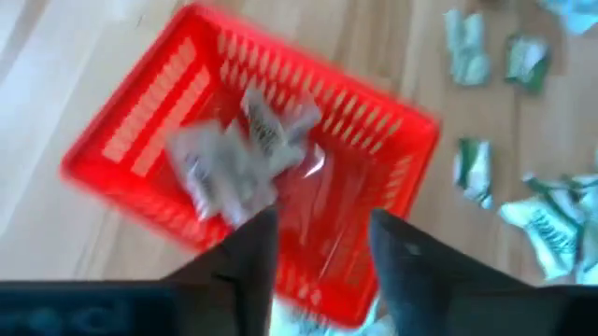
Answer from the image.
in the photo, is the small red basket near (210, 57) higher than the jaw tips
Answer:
Yes.
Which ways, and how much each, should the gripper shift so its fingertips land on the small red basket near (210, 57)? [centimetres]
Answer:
6.7 cm left, 5.8 cm up and 10.3 cm forward from the fingertips.
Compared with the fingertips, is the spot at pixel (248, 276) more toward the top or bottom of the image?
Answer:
The spot at pixel (248, 276) is closer to the bottom edge than the fingertips.
